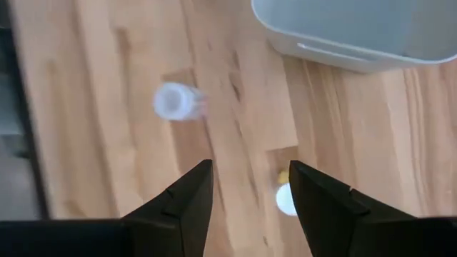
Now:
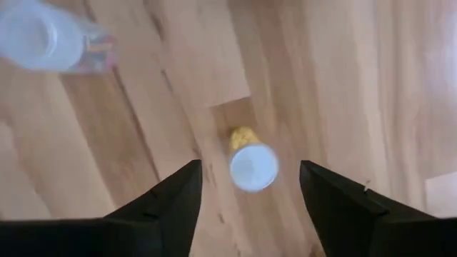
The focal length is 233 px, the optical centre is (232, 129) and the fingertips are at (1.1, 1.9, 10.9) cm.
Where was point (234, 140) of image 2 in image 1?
[281, 176]
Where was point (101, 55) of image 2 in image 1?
[197, 109]
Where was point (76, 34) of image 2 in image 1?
[190, 97]
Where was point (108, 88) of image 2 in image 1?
[197, 130]
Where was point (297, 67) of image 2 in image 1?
[337, 126]
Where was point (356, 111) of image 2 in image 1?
[389, 164]
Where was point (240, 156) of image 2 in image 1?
[284, 189]
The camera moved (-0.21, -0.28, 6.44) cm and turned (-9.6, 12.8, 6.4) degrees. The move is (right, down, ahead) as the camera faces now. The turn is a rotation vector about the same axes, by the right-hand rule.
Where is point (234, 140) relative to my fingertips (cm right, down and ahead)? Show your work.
In image 1: (281, 176)
Lens distortion: small
With the camera's turn undone = (281, 176) rotated by (9.6, -12.8, -6.4) degrees = (230, 133)
Shift in y = 133 − 140 = -7 px, too small to triangulate
Depth ≈ 17.4 cm
Right of the camera = (x − centre x) × depth / focal length = (234 − 232) × 17.4 / 233 = 0.1 cm
Down from the camera = (y − centre y) × depth / focal length = (140 − 129) × 17.4 / 233 = 0.8 cm
Offset = (right, down, depth) − fingertips = (0.1, 0.8, 17.4) − (1.1, 1.9, 10.9) = (-1.0, -1.1, 6.5) cm
Between the fingers? no
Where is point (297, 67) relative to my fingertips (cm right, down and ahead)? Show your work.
In image 1: (337, 126)
Lens distortion: small
With the camera's turn undone = (337, 126) rotated by (9.6, -12.8, -6.4) degrees = (278, 80)
Shift in x = 278 − 297 = -19 px
Pixels from centre = 278 − 232 = 46 px
Depth = (focal length × move right − pixels from centre × move ahead) / shift = (233 × (-0.21) − 46 × 6.44) / (-19) = (-48.93 − 296.24) / (-19) = -345.17 / (-19) = 18.2 cm
Right of the camera = (x − centre x) × depth / focal length = (297 − 232) × 18.2 / 233 = 5.1 cm
Down from the camera = (y − centre y) × depth / focal length = (67 − 129) × 18.2 / 233 = -4.8 cm
Offset = (right, down, depth) − fingertips = (5.1, -4.8, 18.2) − (1.1, 1.9, 10.9) = (4.0, -6.7, 7.3) cm
Between the fingers? no
